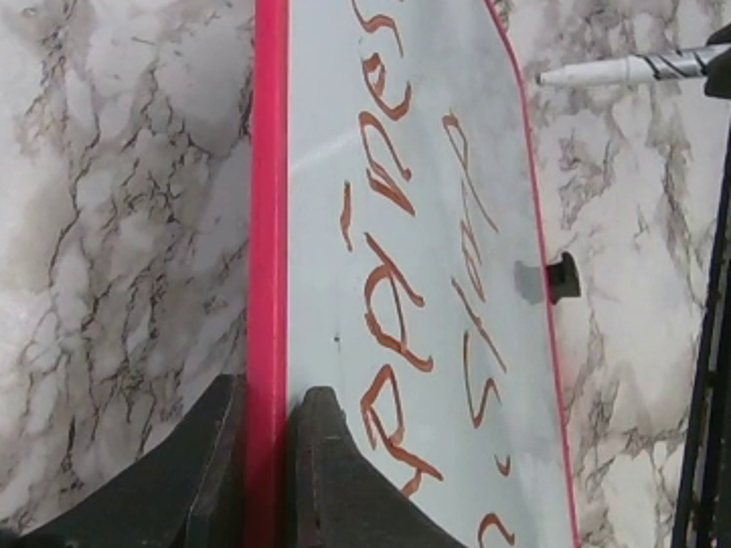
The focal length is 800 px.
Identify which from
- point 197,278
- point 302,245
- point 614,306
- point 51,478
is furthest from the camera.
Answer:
point 614,306

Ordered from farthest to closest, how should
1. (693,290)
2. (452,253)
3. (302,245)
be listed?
(693,290), (452,253), (302,245)

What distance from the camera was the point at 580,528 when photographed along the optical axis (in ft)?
1.323

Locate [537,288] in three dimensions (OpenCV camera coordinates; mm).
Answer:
(82, 7, 391)

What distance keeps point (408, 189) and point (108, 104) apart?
18.7cm

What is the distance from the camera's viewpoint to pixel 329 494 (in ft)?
0.297

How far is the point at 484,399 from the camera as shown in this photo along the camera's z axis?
10.52 inches

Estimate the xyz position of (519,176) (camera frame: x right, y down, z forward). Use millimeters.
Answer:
(75, -48, 402)

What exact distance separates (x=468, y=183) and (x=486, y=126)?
6.2 cm

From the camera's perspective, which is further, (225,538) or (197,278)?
(197,278)

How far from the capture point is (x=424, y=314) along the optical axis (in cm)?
22.3

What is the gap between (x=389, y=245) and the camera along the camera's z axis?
207 millimetres

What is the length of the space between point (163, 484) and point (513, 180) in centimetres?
31.9

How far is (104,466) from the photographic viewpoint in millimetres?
295

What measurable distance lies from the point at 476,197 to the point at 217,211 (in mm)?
123

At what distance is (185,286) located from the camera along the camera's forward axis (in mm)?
341

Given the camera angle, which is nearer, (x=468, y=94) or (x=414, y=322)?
(x=414, y=322)

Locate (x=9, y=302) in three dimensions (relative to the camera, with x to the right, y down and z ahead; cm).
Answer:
(-14.0, 1.1, 29.9)

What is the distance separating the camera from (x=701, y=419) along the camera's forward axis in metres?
0.482

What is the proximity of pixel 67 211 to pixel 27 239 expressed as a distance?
0.072 feet

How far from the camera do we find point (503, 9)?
0.526 meters

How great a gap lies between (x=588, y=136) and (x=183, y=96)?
27.1 centimetres

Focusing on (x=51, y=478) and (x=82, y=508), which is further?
(x=51, y=478)
